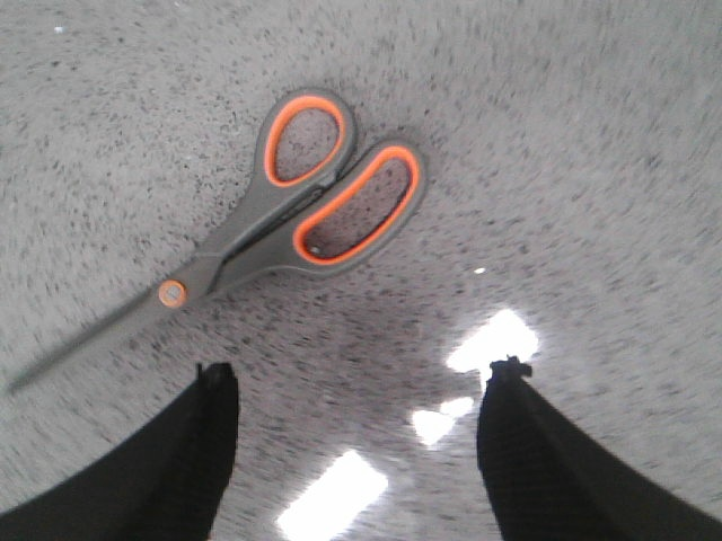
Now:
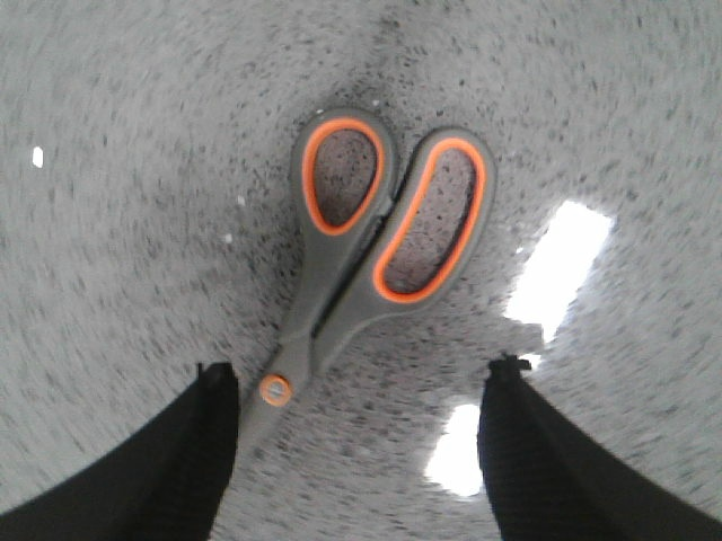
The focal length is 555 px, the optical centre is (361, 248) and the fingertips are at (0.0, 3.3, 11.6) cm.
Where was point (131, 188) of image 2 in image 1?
[125, 86]
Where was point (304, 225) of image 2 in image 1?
[255, 170]
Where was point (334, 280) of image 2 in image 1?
[261, 223]
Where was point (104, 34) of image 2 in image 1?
out of view
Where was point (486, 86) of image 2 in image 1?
[444, 121]
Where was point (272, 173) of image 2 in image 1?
[248, 120]
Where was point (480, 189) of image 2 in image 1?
[407, 197]
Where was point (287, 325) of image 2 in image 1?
[206, 244]
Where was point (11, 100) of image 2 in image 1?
out of view
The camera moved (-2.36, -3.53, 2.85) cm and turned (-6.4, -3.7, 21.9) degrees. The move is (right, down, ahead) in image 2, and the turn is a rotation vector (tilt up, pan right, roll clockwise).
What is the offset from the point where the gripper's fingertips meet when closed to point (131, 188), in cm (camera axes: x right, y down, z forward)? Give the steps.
Same point in image 1: (125, 86)
Lens distortion: small
With the camera's turn undone = (125, 86) rotated by (6.4, 3.7, -21.9) degrees = (105, 118)
Parallax in y = 118 - 188 = -70 px
Pixels from centre = 118 - 248 = -130 px
Depth = (focal length × move down - pixels from centre × move ahead) / parallax = (555 × (-3.53) - (-130) × 2.85) / (-70) = (-1959.15 - (-370.5)) / (-70) = -1588.65 / (-70) = 22.7 cm
Right of the camera = (x - centre x) × depth / focal length = (131 - 361) × 22.7 / 555 = -9.4 cm
Down from the camera = (y - centre y) × depth / focal length = (188 - 248) × 22.7 / 555 = -2.5 cm
From the fingertips = (right, down, depth) - fingertips = (-9.4, -2.5, 22.7) - (0.0, 3.3, 11.6) = (-9.4, -5.8, 11.1) cm
Between the fingers? no
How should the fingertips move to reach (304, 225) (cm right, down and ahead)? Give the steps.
Same point in image 1: (255, 170)
Lens distortion: small
With the camera's turn undone = (255, 170) rotated by (6.4, 3.7, -21.9) degrees = (256, 147)
Parallax in y = 147 - 225 = -78 px
Pixels from centre = 147 - 248 = -101 px
Depth = (focal length × move down - pixels from centre × move ahead) / parallax = (555 × (-3.53) - (-101) × 2.85) / (-78) = (-1959.15 - (-287.85)) / (-78) = -1671.3 / (-78) = 21.4 cm
Right of the camera = (x - centre x) × depth / focal length = (304 - 361) × 21.4 / 555 = -2.2 cm
Down from the camera = (y - centre y) × depth / focal length = (225 - 248) × 21.4 / 555 = -0.9 cm
From the fingertips = (right, down, depth) - fingertips = (-2.2, -0.9, 21.4) - (0.0, 3.3, 11.6) = (-2.2, -4.2, 9.8) cm
Between the fingers? no
